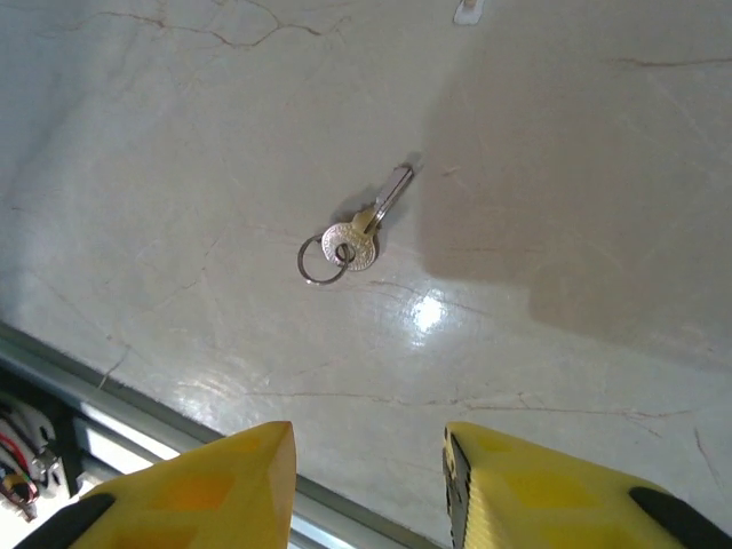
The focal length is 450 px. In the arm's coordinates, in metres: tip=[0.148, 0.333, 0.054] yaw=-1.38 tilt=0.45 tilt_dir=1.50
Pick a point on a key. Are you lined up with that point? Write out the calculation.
Key: at (368, 217)
Where the gripper would land: (430, 351)
Error right in the picture: about -0.017 m
Error up in the picture: about 0.038 m
Picture right, in the arm's axes = (cos(yaw), sin(yaw)) = (cos(-1.38), sin(-1.38)) = (0.190, -0.982)
Picture up, in the arm's axes = (-sin(yaw), cos(yaw)) = (0.982, 0.190)
Move = error right * picture right + error up * picture up = -0.017 * (0.190, -0.982) + 0.038 * (0.982, 0.190) = (0.034, 0.024) m
Goal = tip + move = (0.148, 0.333) + (0.034, 0.024) = (0.182, 0.357) m
Distance to move = sqrt(0.034^2 + 0.024^2) = 0.042 m
Lined up (within 0.02 m)? 0.042 >= 0.02, so no
